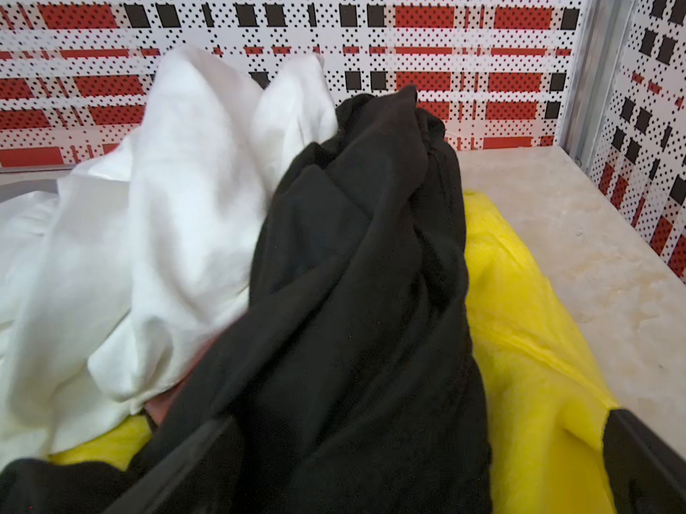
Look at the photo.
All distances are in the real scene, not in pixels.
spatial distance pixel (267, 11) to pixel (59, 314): 15.2 inches
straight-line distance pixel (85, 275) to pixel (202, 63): 3.9 inches
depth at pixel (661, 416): 7.8 inches
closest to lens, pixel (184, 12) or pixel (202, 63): Pixel (202, 63)
